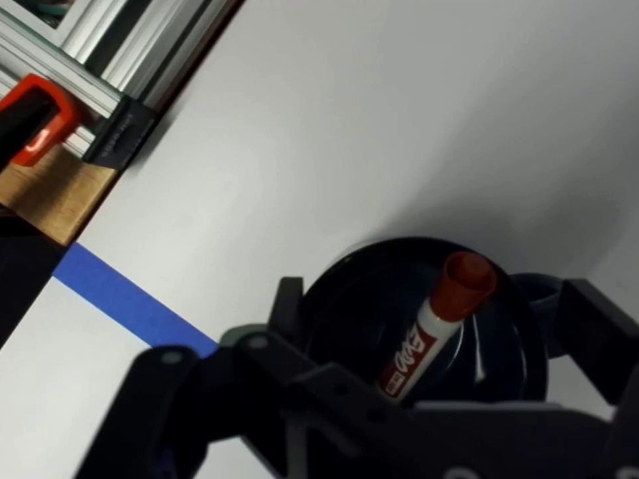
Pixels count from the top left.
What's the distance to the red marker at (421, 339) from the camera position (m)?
0.187 metres
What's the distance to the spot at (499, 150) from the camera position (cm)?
26.8 centimetres
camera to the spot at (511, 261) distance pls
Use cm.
27.2 centimetres
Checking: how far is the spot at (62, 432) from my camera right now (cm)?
28.3 centimetres
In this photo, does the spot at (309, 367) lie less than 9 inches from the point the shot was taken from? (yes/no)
yes
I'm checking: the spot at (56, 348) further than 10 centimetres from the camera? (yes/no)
yes
